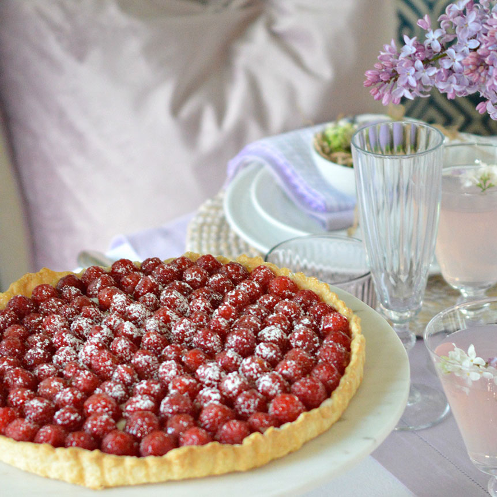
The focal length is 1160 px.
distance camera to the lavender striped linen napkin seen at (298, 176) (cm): 108.0
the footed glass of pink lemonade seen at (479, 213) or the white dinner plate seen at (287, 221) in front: footed glass of pink lemonade
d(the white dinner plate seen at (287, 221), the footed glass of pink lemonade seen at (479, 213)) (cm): 24.7
